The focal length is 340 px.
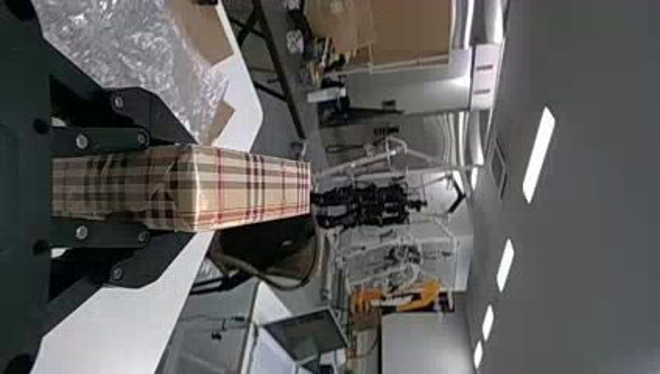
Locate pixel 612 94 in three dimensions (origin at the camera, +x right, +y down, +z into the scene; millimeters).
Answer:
(2104, -692, 2544)

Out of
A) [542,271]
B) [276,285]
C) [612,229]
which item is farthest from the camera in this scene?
[542,271]

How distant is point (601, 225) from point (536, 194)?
1.355m

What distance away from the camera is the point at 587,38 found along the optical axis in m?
2.811

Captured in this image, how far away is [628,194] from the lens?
7.981ft

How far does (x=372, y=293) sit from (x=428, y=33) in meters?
4.754

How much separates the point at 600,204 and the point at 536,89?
1.666 m

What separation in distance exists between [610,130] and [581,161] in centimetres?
49.3

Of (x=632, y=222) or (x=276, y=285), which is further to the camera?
(x=632, y=222)

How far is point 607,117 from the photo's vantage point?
260.5 centimetres

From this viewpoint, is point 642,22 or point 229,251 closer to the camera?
point 229,251

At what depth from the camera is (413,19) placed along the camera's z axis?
3.304m

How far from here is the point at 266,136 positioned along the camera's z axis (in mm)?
3169

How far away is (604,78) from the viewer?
2.616 m

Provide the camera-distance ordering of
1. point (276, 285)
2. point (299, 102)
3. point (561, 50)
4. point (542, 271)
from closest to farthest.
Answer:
point (276, 285) < point (299, 102) < point (561, 50) < point (542, 271)

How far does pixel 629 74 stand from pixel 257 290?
286.7 cm

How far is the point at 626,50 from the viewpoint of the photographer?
236.8cm

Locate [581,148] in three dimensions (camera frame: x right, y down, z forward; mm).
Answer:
(2210, -329, 3010)

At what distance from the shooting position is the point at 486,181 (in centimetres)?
618.2

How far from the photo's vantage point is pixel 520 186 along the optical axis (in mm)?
4563

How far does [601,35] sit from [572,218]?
64.78 inches

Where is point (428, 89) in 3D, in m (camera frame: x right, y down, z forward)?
(1.450, -1.486, 5.234)
